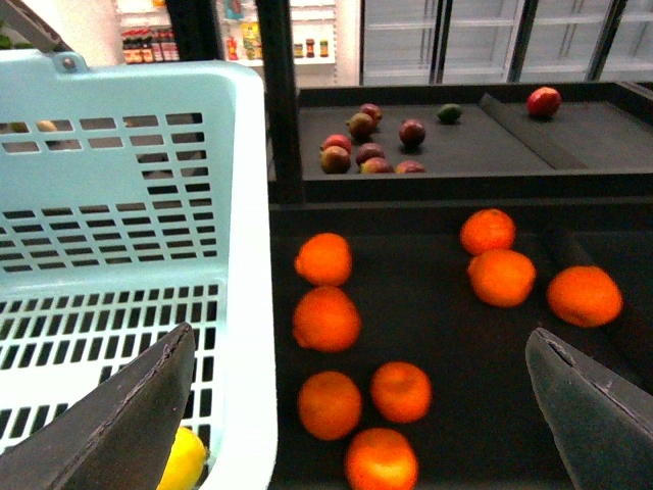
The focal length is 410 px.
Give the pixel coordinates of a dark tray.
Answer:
[449, 338]

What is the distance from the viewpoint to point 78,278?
38.5cm

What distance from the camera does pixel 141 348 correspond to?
346mm

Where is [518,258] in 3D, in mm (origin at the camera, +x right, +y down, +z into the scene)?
(296, 14, 623)

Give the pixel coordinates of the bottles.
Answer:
(144, 46)

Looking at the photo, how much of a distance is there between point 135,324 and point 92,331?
3.6 centimetres

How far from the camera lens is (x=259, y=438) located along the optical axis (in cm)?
13.1

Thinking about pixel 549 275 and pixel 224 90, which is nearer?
pixel 224 90

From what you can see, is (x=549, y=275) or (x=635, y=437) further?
(x=549, y=275)

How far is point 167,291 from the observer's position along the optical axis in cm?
38.6

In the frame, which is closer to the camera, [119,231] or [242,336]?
[242,336]

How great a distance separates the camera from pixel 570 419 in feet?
0.277

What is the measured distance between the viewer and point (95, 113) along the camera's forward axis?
0.931 ft

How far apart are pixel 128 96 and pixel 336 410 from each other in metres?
0.349

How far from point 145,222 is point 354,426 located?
0.314m

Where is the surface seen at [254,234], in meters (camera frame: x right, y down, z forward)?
(-0.034, -0.007, 0.190)

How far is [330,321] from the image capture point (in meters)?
0.466

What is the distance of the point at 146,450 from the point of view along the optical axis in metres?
0.079

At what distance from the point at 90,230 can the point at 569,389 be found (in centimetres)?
37.7
